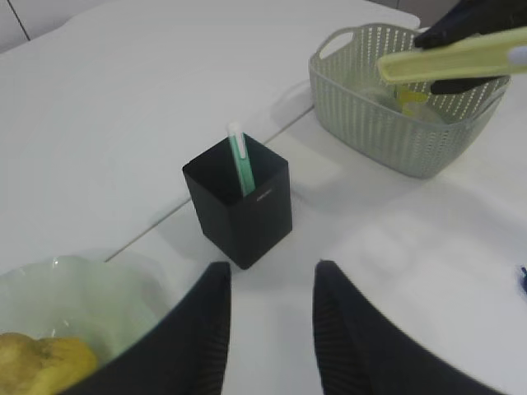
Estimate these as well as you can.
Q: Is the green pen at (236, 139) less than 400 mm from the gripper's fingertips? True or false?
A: True.
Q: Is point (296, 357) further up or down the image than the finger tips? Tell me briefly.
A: In the image, point (296, 357) appears further down.
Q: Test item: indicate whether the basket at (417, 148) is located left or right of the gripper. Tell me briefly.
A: right
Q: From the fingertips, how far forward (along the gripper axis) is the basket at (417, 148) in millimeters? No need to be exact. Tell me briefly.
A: Roughly 318 mm.
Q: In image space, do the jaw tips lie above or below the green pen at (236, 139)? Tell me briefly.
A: The jaw tips appear below the green pen at (236, 139) in the image.
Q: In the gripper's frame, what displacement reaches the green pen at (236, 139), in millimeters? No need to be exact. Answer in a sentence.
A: Shift 31 mm to the left, 29 mm down and 285 mm forward.
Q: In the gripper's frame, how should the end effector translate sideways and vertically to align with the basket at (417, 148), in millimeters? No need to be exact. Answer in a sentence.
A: The alignment correction needed for the basket at (417, 148) in the end effector's frame is 159 mm to the right and 48 mm down.
